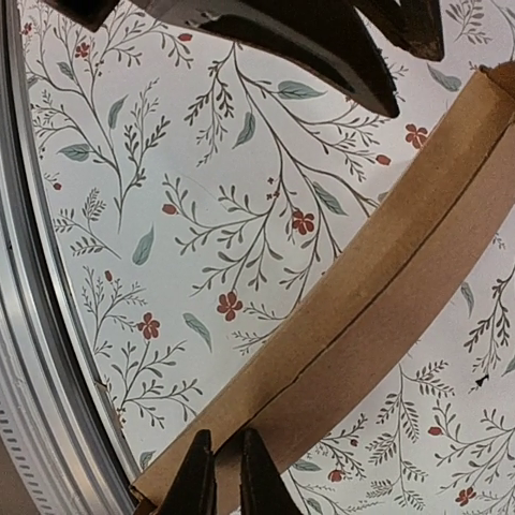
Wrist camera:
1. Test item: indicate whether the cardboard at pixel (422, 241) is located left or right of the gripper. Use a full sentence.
Aligning the TCP with the cardboard requires a shift to the right.
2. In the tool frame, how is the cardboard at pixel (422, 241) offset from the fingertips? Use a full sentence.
Move 5.3 cm to the right, 5.3 cm up and 2.0 cm forward.
